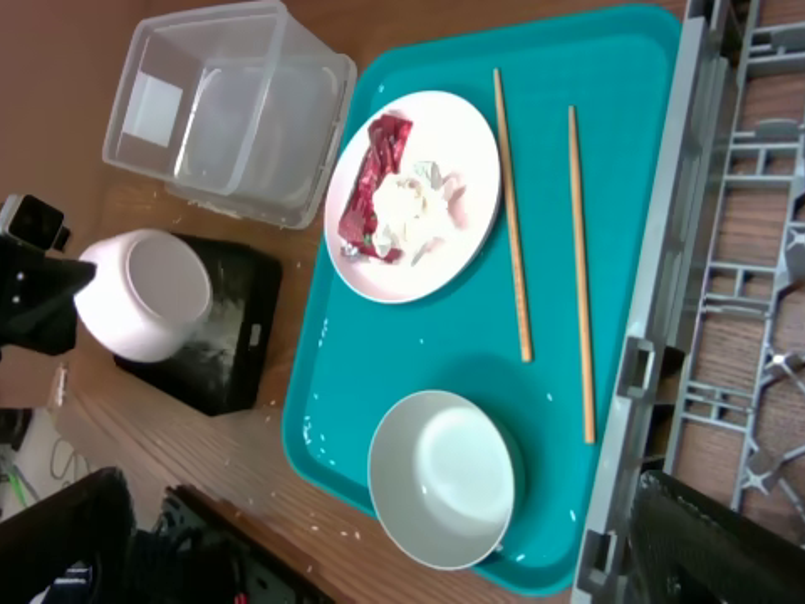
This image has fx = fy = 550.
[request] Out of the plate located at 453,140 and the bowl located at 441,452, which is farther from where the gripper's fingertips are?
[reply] The plate
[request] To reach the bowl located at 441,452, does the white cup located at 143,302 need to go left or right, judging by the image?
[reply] Right
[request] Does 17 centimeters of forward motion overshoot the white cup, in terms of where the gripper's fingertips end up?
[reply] No
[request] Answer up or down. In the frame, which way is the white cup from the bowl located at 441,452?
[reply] Up
